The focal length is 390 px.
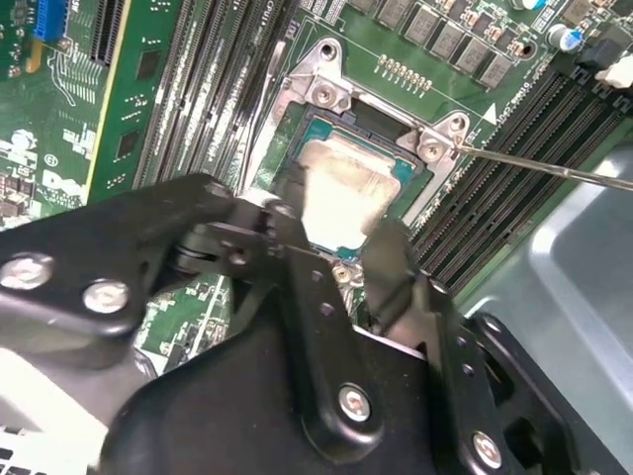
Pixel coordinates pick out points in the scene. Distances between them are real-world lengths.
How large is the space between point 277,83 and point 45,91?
8.7 centimetres

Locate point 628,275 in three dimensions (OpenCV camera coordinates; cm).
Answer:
(11.1, 1.4, 13.7)

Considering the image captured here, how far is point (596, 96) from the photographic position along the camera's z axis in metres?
0.142

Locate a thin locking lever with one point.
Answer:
(554,166)

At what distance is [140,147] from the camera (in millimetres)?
150

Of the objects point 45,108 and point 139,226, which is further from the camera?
point 45,108

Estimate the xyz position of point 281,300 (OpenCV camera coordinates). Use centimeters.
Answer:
(-0.7, 1.4, 8.3)

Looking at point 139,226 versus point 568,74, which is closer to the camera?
point 139,226

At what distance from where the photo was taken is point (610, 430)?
4.78 inches

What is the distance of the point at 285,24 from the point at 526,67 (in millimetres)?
86

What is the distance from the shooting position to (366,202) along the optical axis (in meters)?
0.161

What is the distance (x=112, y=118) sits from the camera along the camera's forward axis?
0.120m

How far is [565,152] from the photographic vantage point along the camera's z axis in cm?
15.4

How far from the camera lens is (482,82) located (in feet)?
0.455

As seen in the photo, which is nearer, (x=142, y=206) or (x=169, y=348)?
(x=142, y=206)

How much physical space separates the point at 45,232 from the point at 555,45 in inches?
6.10

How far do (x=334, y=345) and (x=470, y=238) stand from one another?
12.7cm

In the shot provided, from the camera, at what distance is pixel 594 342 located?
0.137 meters
